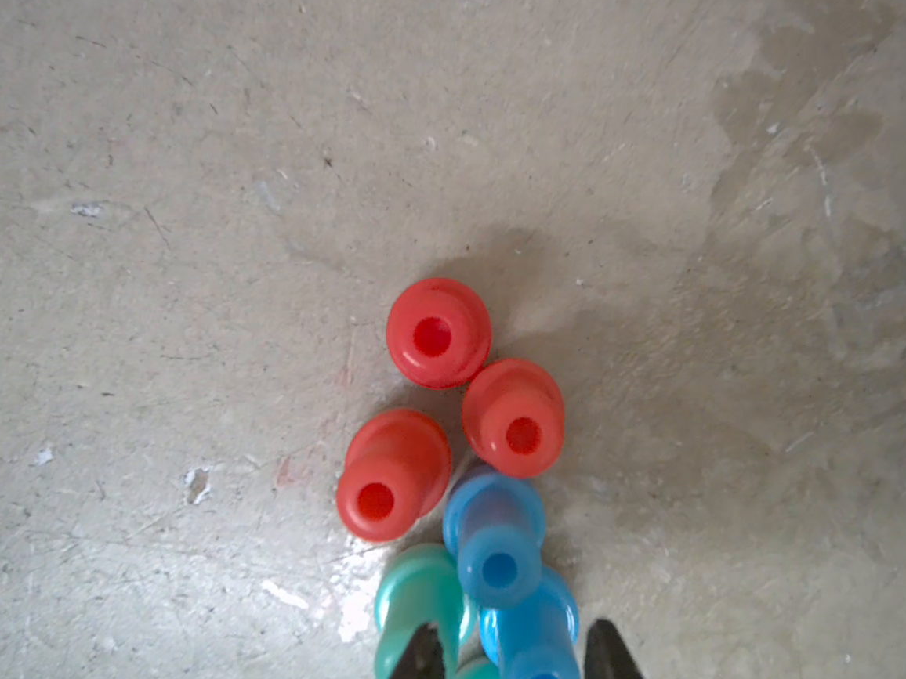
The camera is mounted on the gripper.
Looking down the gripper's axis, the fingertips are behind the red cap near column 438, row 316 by 4 cm.
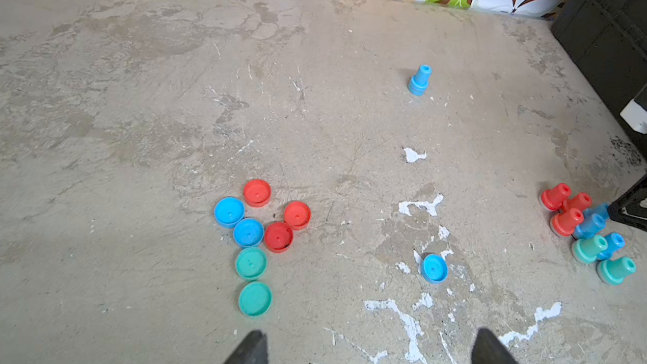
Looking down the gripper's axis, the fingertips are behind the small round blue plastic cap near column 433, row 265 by 20 cm.
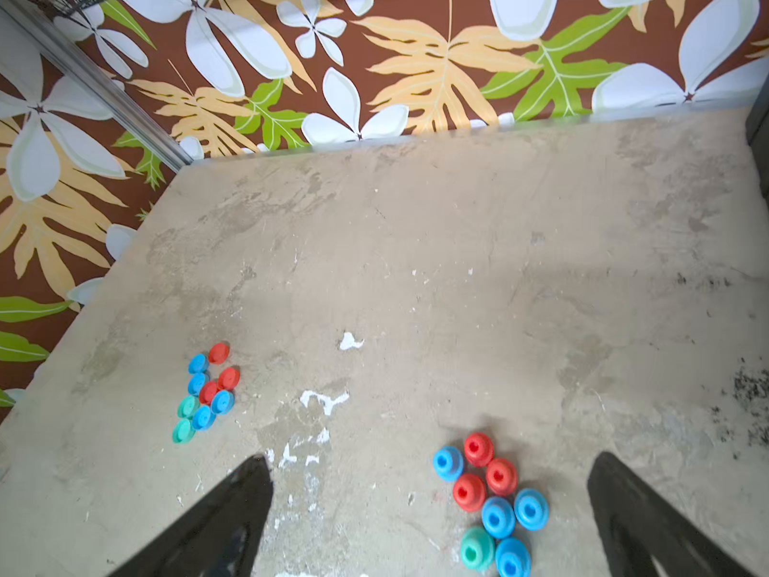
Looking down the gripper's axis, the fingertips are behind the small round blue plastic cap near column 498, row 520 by 8 cm.
